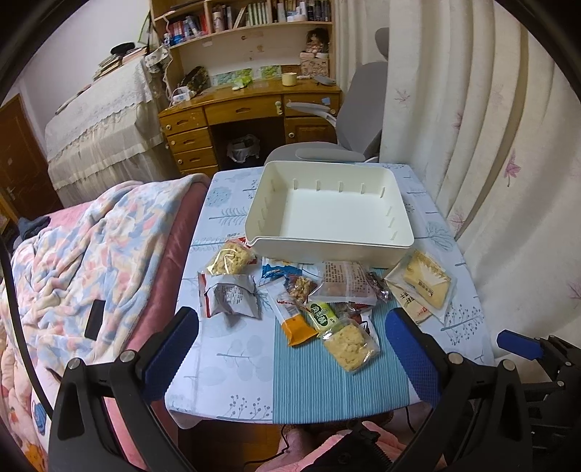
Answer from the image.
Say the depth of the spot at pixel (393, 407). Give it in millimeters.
270
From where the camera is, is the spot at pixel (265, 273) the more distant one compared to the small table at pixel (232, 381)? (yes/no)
yes
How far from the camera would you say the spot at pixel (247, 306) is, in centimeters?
37.4
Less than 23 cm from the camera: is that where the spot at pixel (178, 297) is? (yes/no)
no
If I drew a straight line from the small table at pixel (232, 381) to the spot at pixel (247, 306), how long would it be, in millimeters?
135
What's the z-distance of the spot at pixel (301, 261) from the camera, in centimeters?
44.8
